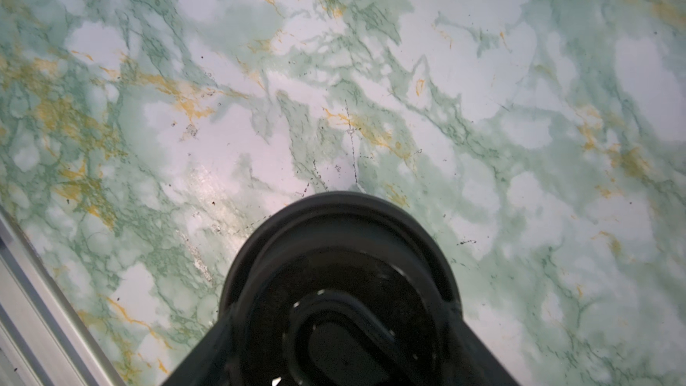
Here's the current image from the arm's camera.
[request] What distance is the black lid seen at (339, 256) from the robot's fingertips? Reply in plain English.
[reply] Straight-line range from the fingertips to the black lid seen at (339, 256): 3.0 centimeters.
